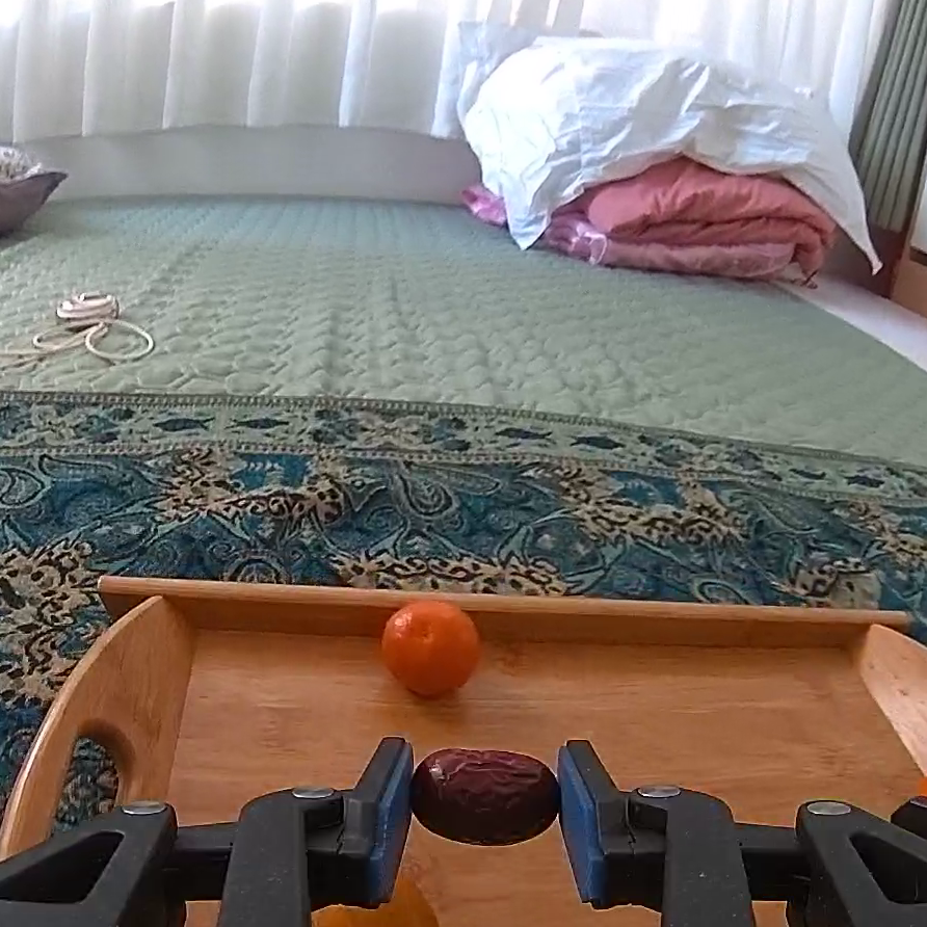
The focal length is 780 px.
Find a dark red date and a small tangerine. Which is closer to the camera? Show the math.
Dark red date: at (485, 796), depth ~ 12.9 cm
Small tangerine: at (430, 645), depth ~ 27.3 cm
Comparison: 12.9 < 27.3
Answer: dark red date
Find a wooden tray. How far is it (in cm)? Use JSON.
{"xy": [704, 706], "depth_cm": 30.5}
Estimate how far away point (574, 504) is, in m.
0.443
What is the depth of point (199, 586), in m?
0.292
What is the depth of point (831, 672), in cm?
33.7
